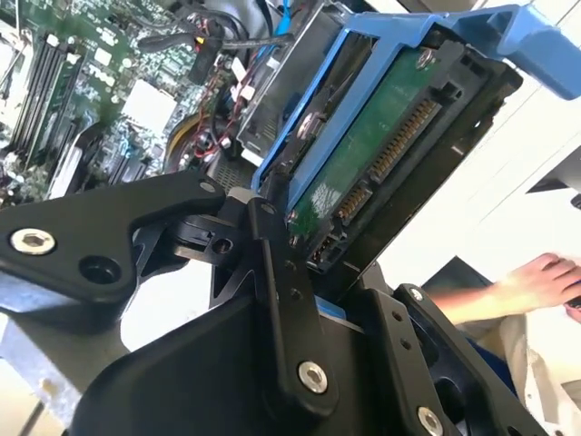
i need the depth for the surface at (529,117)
It's about 433 mm away.
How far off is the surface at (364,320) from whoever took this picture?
Roughly 105 mm from the viewpoint.
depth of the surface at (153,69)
About 378 mm from the camera.
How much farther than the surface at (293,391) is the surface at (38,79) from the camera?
315 mm, approximately.
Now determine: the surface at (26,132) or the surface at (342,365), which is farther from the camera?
That's the surface at (26,132).
